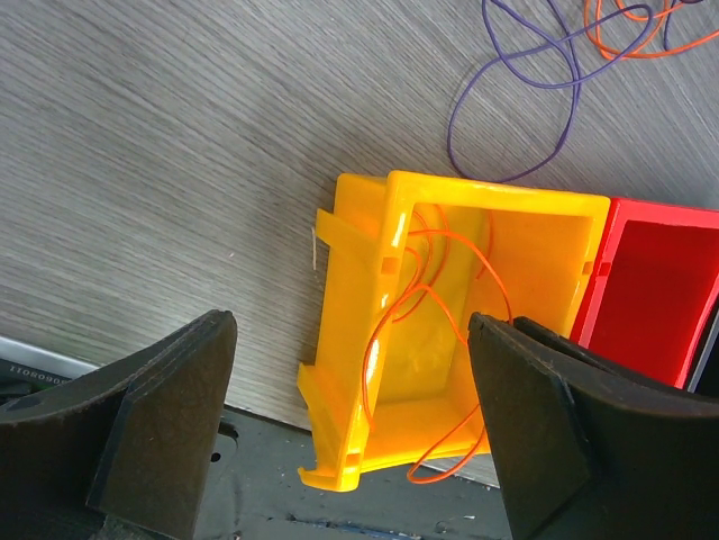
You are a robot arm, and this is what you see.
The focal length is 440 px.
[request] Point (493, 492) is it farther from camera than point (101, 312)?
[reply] Yep.
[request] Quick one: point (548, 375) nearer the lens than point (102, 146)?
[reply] Yep.
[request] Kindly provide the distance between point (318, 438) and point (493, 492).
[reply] About 9.0 in.
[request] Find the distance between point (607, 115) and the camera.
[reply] About 11.5 in.
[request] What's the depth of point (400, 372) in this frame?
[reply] About 11.2 in.
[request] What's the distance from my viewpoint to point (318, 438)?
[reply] About 8.3 in.
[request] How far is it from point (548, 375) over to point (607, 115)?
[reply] About 10.5 in.
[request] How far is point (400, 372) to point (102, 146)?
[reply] About 8.0 in.
